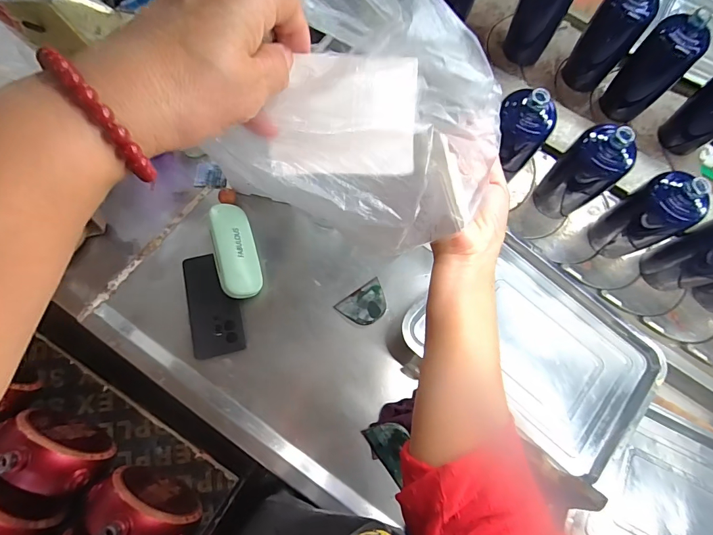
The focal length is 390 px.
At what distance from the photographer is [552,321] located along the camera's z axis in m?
0.586

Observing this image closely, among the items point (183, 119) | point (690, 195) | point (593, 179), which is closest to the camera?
point (183, 119)

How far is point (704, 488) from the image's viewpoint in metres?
0.558

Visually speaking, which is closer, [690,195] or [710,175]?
[690,195]

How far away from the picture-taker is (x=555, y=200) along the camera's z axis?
644 millimetres

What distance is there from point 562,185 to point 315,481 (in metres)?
0.589

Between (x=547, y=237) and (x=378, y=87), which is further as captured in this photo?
(x=547, y=237)

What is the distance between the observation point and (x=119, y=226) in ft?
2.216

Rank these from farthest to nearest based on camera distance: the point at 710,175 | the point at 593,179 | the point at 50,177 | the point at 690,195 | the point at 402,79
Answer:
the point at 710,175 → the point at 593,179 → the point at 690,195 → the point at 402,79 → the point at 50,177

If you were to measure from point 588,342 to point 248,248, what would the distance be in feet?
1.791

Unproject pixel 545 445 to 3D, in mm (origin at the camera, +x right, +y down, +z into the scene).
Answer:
(262, 248, 517)

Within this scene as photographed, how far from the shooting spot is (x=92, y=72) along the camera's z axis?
159 mm

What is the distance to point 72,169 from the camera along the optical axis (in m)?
0.156

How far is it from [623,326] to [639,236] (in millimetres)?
146

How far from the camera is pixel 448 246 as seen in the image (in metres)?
0.302

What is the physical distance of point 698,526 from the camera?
541mm

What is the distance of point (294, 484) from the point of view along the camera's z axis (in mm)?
544

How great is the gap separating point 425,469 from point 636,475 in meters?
0.478

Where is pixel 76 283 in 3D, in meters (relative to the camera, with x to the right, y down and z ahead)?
(-0.446, 0.027, 0.650)

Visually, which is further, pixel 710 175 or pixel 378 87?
pixel 710 175

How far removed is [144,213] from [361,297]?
403mm

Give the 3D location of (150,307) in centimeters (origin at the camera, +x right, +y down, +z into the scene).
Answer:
(-33.3, 6.6, 65.4)

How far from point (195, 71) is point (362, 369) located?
49.8cm
